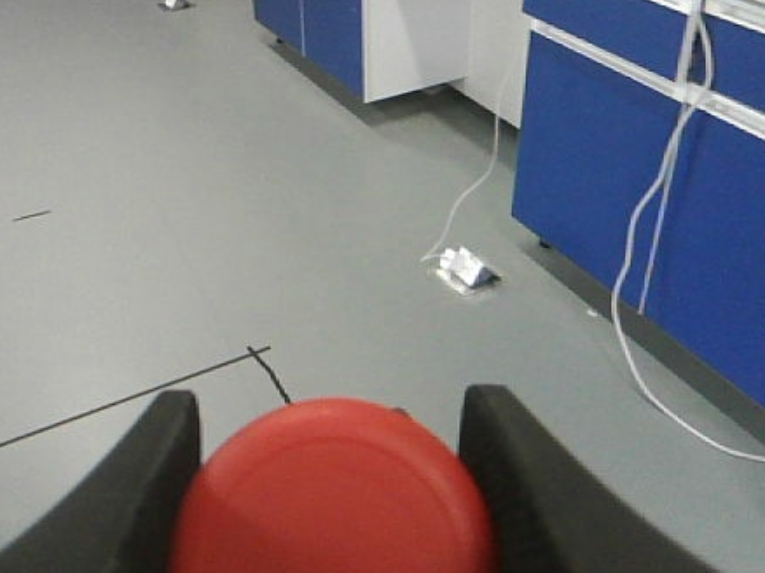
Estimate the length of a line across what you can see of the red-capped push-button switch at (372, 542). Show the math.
Actual size ≈ 3.6 cm
Endpoints: (175, 542), (493, 542)
Apparent size = 493 − 175 = 318 px
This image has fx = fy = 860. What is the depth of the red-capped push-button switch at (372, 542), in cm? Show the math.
Distance = focal length × actual size ÷ apparent size = 860 × 3.6 ÷ 318 = 9.7 cm
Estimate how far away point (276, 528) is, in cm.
9.8
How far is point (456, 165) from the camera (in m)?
2.205
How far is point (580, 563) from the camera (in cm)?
7.6
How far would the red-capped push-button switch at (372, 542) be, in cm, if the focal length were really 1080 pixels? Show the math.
Distance = focal length × actual size ÷ apparent size = 1080 × 3.6 ÷ 318 = 12.2 cm
